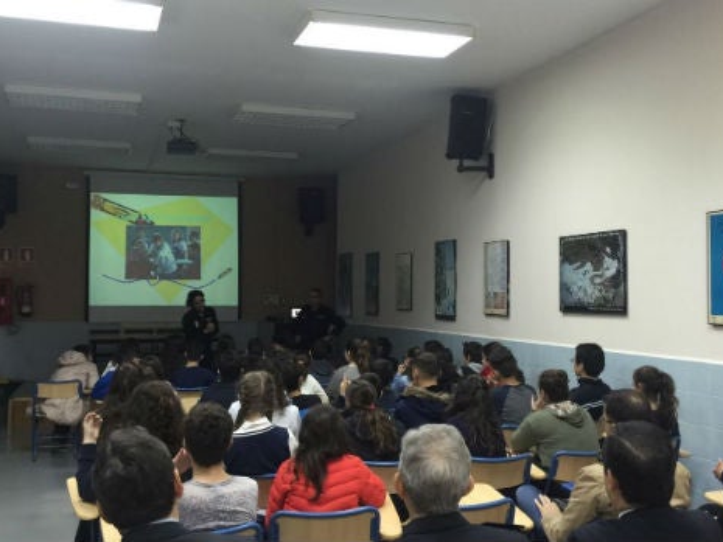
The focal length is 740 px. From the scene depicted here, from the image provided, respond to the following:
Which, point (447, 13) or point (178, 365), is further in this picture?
point (178, 365)

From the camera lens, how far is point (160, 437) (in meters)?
3.23

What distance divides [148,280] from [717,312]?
877cm

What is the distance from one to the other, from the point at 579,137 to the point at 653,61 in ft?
3.13

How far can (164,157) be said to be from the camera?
421 inches

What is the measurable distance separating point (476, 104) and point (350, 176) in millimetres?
4549

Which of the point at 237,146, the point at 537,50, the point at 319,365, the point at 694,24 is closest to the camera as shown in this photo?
the point at 694,24

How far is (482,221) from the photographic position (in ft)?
24.8

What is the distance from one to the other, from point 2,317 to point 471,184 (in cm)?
745

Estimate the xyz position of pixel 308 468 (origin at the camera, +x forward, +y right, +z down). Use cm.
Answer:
(289, -21, 77)

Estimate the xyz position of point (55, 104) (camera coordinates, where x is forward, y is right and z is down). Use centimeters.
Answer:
(746, -309, -168)

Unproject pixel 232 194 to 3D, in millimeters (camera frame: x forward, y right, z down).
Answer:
(11989, -2087, -1232)

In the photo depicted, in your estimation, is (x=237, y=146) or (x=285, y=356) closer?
(x=285, y=356)

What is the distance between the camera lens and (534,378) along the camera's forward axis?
650 centimetres

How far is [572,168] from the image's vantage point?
6.13 metres

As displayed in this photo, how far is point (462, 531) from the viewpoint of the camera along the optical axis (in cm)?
190

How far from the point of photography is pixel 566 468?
12.1ft

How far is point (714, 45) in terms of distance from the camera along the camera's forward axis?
4.69 m

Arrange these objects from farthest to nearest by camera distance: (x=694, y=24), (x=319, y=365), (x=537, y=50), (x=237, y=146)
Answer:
(x=237, y=146) → (x=319, y=365) → (x=537, y=50) → (x=694, y=24)

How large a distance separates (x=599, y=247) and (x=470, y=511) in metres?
3.55

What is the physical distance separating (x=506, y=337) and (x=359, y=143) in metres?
3.95

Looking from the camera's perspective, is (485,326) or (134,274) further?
(134,274)

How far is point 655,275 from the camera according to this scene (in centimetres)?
518
